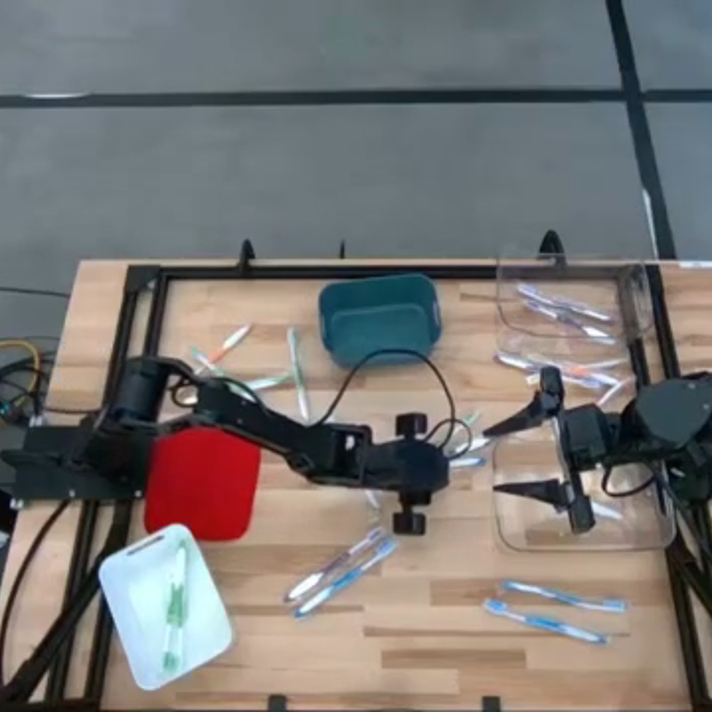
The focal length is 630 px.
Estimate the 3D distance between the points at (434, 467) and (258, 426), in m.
0.268
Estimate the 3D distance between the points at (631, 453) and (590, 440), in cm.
8.0
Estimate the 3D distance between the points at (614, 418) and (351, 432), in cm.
34.4
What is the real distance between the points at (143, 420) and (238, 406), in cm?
10.5
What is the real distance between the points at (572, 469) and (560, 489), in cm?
3.9
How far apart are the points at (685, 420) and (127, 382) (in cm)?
57.9
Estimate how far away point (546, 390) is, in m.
0.699
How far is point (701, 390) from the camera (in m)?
0.599
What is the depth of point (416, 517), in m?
0.916
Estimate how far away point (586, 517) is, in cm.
64.0
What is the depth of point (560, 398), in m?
0.715
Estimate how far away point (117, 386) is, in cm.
70.4
